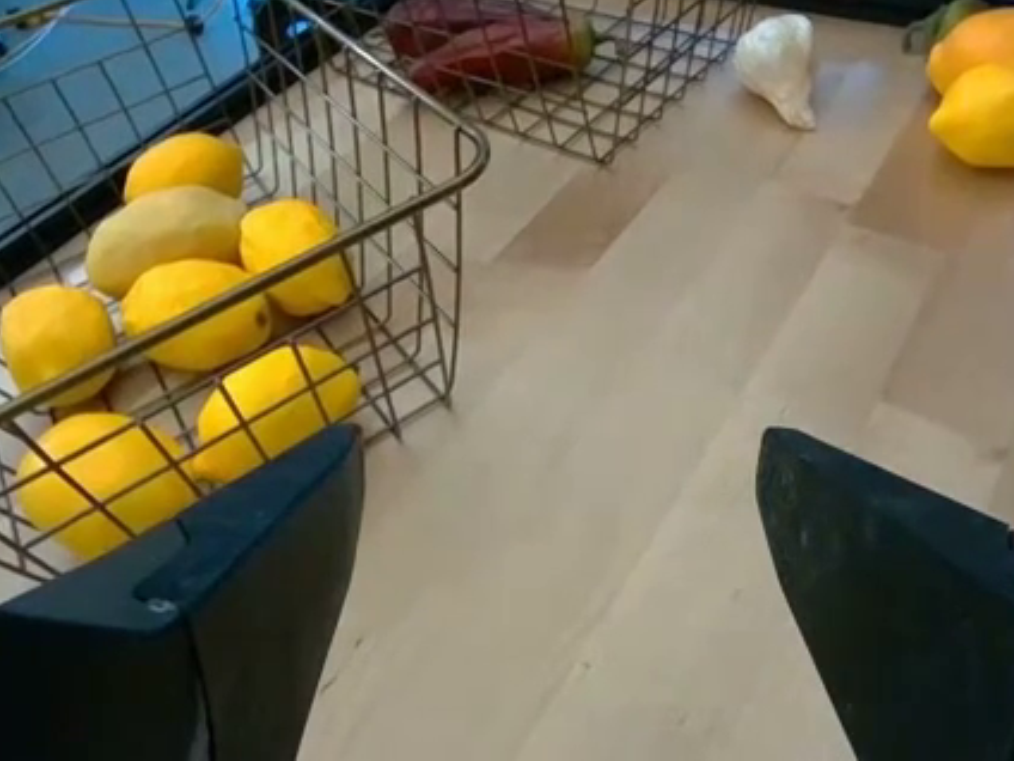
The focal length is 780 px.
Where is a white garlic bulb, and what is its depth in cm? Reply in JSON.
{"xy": [771, 58], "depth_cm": 43.7}
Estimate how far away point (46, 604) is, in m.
0.061
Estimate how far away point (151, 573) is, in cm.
6.6
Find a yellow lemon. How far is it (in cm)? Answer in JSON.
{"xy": [113, 465], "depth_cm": 28.3}
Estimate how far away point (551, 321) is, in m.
0.364
